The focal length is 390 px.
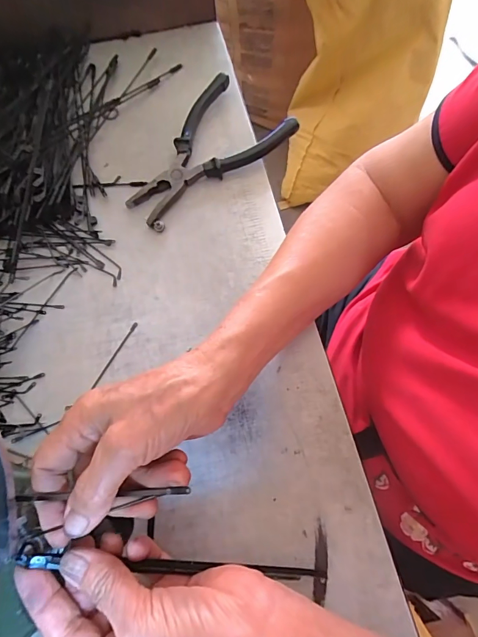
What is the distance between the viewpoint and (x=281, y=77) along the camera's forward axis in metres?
1.17

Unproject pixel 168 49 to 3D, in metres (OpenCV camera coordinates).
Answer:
(-0.080, -0.301, 0.434)

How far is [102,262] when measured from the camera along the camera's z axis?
35.2 centimetres

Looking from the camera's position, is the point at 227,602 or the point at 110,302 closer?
the point at 227,602

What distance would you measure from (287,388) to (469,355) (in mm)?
132

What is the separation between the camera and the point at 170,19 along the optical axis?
44.4 centimetres

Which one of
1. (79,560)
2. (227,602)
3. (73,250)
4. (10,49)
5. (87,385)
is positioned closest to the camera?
(227,602)

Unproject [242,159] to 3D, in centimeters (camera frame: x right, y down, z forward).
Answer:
(0.3, -15.3, 37.2)

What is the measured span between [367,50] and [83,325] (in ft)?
3.02

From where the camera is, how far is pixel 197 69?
1.423 feet

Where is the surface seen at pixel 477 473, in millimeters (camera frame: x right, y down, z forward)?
(136, 89, 221)

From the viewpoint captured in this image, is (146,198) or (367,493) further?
(146,198)

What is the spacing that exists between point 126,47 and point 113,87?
2.36 inches

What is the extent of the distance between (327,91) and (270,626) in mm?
1182

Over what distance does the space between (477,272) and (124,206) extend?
0.30m

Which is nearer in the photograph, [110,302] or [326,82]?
[110,302]

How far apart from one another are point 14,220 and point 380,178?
12.42 inches

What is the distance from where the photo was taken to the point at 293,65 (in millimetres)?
1133

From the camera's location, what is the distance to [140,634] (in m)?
0.18

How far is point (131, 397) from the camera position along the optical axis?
0.21 metres

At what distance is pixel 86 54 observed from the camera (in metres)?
0.43

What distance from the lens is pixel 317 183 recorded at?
114.9 centimetres

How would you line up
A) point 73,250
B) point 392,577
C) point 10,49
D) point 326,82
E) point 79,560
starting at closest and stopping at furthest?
point 79,560 → point 392,577 → point 73,250 → point 10,49 → point 326,82
